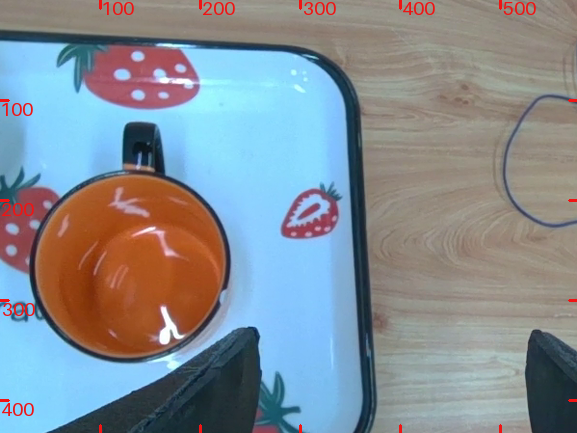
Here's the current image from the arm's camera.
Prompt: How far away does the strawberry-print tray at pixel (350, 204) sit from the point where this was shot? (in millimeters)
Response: 402

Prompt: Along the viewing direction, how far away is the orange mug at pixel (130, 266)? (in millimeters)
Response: 379

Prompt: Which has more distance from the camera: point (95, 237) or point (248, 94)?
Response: point (248, 94)

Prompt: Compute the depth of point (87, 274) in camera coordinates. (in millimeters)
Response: 364

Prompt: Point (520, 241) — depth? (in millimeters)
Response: 410

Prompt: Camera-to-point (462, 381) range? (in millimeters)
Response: 384

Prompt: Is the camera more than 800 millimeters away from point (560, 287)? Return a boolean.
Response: false

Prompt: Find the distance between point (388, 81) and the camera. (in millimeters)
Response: 433

